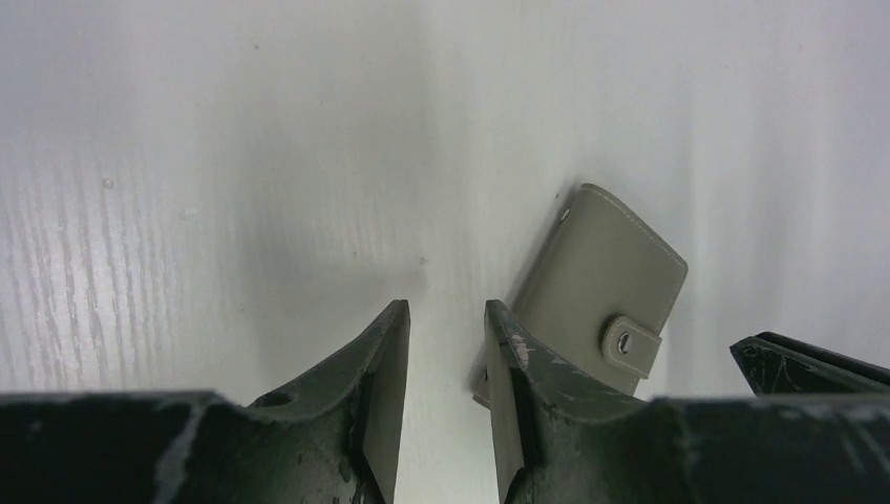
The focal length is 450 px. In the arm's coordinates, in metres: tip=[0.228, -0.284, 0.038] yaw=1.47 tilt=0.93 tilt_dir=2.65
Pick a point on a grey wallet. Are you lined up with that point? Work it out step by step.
Grey wallet: pixel (594, 303)
Going straight down, the gripper lands at: (412, 298)
Offset right in the image ~ 0.078 m
Offset up in the image ~ -0.006 m
Image right, in the arm's axes = (cos(yaw), sin(yaw)) = (cos(1.47), sin(1.47)) = (0.101, 0.995)
Image up, in the arm's axes = (-sin(yaw), cos(yaw)) = (-0.995, 0.101)
Move = offset right * image right + offset up * image up = 0.078 * (0.101, 0.995) + (-0.006) * (-0.995, 0.101) = (0.014, 0.077) m
New position = tip + move = (0.228, -0.284) + (0.014, 0.077) = (0.242, -0.207) m
Length of the move = sqrt(0.014**2 + 0.077**2) = 0.078 m
Lined up (within 0.02 m)? 0.078 >= 0.02, so no
